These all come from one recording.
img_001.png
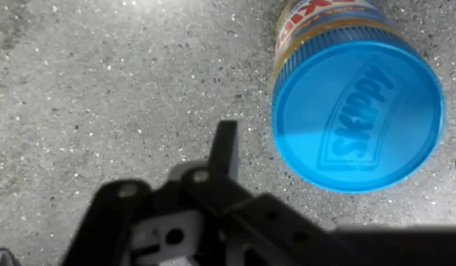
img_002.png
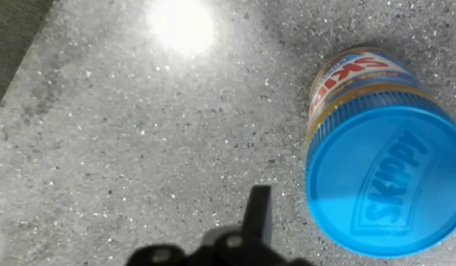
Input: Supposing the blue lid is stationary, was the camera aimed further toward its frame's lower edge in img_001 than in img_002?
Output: Yes
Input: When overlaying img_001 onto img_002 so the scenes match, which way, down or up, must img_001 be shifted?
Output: Down
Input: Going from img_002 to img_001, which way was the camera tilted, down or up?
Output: Down
